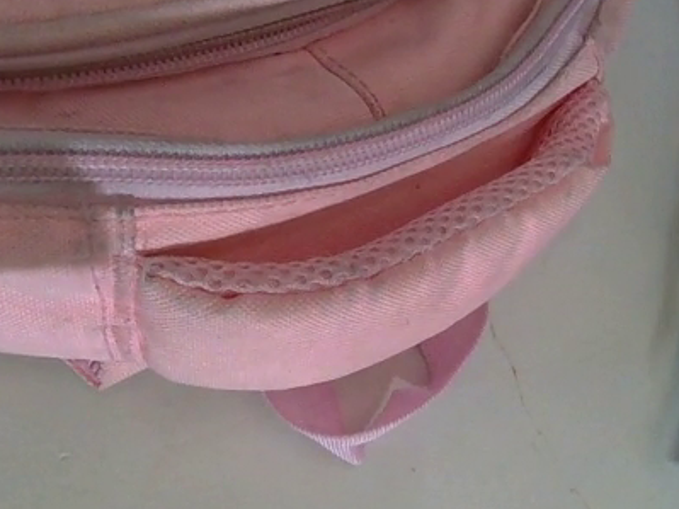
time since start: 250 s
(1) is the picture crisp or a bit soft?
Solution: it's a bit soft and grainy, though the main shapes are still clear.
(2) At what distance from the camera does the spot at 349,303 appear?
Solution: About 13.2 cm
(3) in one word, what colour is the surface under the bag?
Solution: grey
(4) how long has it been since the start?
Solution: 250 seconds
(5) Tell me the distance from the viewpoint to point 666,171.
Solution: About 28.3 cm
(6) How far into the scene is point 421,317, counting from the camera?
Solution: About 14.5 cm
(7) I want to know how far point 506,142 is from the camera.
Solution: About 17.1 cm
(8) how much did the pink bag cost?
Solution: i can't tell the bag's price from a photo.
